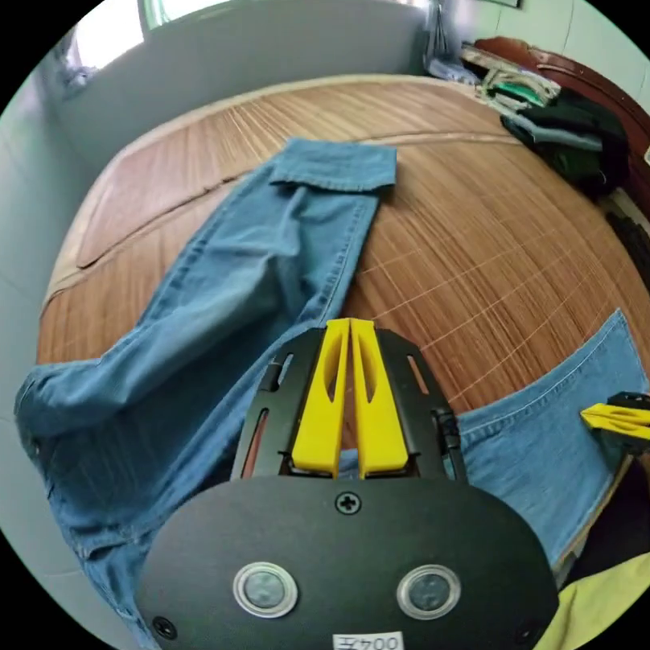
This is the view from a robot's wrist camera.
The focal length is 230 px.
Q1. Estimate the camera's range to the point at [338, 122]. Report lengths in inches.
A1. 16.3 in

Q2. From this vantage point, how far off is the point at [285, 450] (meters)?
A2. 0.064 m

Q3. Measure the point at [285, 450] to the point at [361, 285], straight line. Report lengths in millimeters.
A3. 194 mm

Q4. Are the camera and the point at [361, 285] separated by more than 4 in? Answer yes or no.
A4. Yes

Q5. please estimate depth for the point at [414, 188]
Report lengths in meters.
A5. 0.300 m

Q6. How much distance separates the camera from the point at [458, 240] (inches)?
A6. 10.0 in

